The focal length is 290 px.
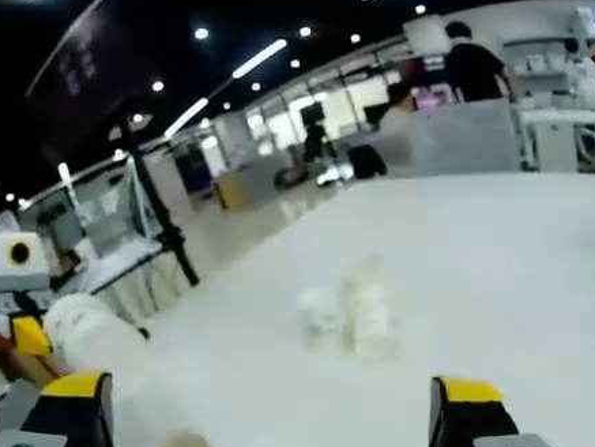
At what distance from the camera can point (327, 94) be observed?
202.46 inches

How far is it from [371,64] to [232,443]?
5.760 meters

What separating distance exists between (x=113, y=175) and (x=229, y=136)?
7.815 ft

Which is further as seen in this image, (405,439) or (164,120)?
(164,120)

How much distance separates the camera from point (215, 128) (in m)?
5.163

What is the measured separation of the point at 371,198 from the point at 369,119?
434.4 centimetres

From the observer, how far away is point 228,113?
17.012 feet

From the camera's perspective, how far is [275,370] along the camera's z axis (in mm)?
367

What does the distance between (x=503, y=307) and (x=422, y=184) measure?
714mm

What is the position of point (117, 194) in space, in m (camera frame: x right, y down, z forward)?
(-3.389, -0.636, 4.734)

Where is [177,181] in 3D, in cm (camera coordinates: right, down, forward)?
(-224.6, -82.6, 512.2)

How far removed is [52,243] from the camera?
3954 mm

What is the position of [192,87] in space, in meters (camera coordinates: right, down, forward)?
(-1.728, -2.382, 4.361)

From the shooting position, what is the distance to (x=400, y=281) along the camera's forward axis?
47.9cm

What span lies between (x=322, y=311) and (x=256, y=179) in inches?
196.47

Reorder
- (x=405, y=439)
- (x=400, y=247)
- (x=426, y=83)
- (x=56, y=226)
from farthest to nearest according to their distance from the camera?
(x=56, y=226) > (x=426, y=83) > (x=400, y=247) > (x=405, y=439)

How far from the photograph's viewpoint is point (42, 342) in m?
0.132

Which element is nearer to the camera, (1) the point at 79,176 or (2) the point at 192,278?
(2) the point at 192,278

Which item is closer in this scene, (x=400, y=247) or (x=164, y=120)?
(x=400, y=247)

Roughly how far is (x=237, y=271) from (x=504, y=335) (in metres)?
0.642

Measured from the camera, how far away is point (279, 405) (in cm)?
30.4

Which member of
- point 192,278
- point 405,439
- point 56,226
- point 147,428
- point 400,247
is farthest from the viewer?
point 56,226

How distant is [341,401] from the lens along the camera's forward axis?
286mm
